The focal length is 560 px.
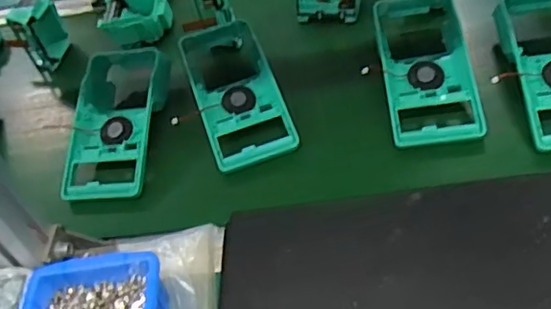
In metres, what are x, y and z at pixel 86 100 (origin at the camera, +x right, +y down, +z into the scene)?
(-0.198, -0.057, 0.583)

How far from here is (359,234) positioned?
1.350ft

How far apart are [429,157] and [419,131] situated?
0.087 feet

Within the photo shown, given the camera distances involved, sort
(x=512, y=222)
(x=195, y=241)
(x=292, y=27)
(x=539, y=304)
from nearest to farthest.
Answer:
(x=539, y=304)
(x=512, y=222)
(x=195, y=241)
(x=292, y=27)

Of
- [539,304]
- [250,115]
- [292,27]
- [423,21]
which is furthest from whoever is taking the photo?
[292,27]

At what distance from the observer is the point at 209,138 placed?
53.2cm

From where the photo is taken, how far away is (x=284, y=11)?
0.66 m

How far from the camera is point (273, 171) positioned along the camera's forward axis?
20.72 inches

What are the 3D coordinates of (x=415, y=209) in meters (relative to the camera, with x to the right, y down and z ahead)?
(0.105, 0.042, 0.419)

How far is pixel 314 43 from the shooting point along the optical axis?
67.0 cm

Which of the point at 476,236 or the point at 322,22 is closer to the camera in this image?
the point at 476,236

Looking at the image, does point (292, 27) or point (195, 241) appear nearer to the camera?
point (195, 241)

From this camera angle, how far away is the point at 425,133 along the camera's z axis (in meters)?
0.50

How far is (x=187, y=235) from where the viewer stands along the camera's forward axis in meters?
0.46

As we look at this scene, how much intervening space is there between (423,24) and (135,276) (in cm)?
40.2

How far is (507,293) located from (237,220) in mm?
204

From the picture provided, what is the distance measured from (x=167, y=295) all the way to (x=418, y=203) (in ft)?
0.67

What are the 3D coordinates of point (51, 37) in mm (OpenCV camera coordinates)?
(-287, -149, 711)

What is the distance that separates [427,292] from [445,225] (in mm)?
56

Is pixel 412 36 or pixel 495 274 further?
pixel 412 36

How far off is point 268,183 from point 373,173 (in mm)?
98

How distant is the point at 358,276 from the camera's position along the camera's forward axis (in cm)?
39.1

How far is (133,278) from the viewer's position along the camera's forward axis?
0.41 metres
